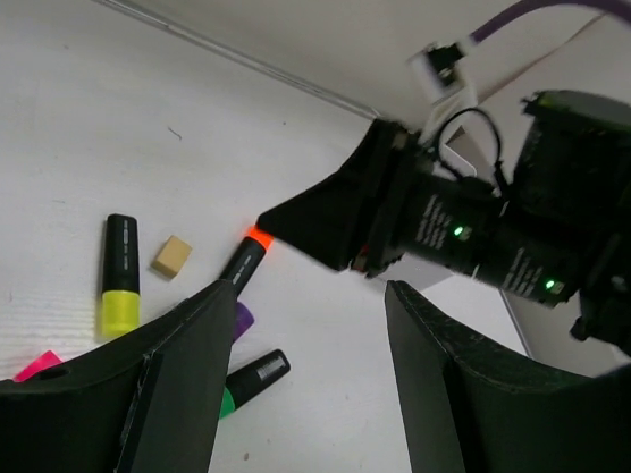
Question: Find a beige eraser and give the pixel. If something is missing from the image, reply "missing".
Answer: column 171, row 256

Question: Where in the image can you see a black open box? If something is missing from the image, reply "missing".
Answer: missing

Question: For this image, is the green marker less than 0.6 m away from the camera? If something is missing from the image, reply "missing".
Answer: Yes

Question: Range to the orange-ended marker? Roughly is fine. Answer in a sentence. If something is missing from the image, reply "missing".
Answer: In camera coordinates, the orange-ended marker has a depth of 0.43 m.

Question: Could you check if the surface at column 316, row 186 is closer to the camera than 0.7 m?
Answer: Yes

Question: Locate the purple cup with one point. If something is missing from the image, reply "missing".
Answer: missing

